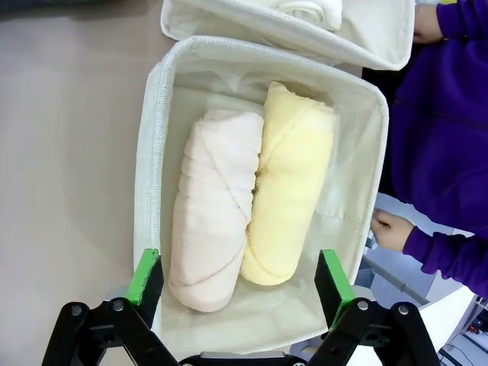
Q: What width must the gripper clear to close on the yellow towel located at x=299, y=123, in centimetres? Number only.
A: 6.9
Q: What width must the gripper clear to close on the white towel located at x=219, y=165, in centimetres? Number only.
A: 7.8
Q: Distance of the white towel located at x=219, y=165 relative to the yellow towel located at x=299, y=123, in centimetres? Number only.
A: 8.5
